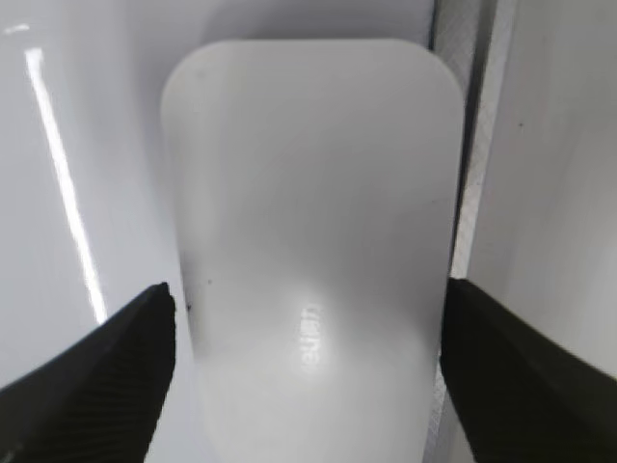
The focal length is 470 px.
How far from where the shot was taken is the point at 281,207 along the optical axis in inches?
4.39

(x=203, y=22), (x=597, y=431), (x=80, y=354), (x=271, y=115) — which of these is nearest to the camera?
(x=597, y=431)

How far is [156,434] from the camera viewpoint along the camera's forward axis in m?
0.206

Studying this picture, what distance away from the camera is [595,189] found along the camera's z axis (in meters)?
0.147

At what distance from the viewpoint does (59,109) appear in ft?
0.486

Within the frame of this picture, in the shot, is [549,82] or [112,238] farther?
[112,238]

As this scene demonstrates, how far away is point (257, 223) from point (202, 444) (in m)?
0.139

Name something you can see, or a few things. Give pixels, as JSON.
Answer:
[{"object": "eraser", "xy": [308, 193]}]

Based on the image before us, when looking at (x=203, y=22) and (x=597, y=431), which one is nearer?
(x=597, y=431)

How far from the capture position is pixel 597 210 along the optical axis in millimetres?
150

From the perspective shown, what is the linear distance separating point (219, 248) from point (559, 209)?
0.353ft

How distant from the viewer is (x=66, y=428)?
68 millimetres

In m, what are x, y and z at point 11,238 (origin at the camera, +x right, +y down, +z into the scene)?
(-0.107, 0.009, 0.171)

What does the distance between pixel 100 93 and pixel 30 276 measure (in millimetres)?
79

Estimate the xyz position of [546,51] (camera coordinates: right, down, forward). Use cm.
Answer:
(6.5, -4.5, 13.2)

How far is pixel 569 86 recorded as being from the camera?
0.443ft

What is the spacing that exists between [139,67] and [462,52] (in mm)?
92

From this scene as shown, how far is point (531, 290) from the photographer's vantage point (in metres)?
0.165
